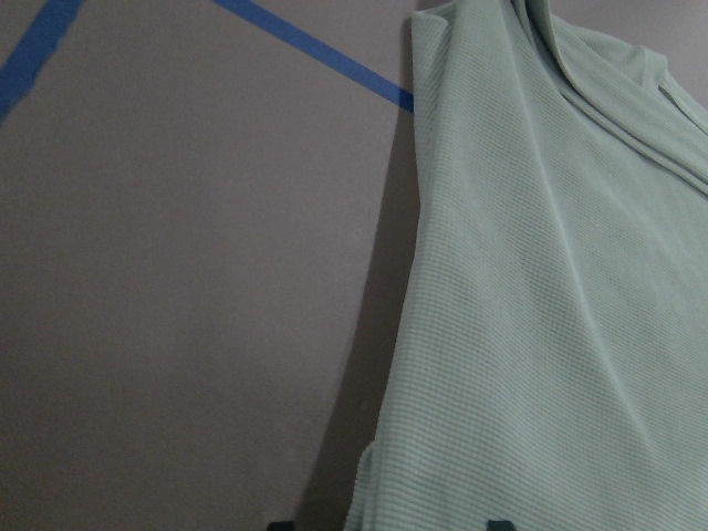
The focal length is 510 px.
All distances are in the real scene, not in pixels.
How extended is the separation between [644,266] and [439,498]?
18.2 cm

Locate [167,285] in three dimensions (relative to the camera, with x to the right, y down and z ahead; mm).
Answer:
(-59, 5, 162)

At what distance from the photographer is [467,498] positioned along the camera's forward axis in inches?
6.72

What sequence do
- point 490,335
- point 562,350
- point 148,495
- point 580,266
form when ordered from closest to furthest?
point 148,495 < point 490,335 < point 562,350 < point 580,266

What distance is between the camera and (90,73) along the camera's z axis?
170mm

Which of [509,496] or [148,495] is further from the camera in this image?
[509,496]

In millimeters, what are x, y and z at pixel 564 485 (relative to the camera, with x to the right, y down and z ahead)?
(82, 84, 199)

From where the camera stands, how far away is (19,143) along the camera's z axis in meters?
0.15

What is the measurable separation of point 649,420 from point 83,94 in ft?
0.90

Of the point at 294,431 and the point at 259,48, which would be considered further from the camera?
the point at 259,48

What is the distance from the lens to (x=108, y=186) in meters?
0.16

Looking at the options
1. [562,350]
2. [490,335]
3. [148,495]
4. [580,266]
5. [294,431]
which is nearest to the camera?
[148,495]

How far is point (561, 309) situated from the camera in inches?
8.90

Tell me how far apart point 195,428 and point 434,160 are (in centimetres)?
14.0

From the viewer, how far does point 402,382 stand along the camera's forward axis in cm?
17.4

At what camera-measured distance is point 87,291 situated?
15.1 centimetres

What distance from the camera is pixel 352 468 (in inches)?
6.84

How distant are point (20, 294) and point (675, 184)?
0.34 m

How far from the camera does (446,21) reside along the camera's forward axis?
0.25 meters

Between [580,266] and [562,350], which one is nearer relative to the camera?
[562,350]

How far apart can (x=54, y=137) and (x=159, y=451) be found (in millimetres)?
101

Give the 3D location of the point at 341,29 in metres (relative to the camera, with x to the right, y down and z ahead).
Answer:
(-0.006, -0.106, 0.227)

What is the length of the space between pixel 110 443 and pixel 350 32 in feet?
0.62
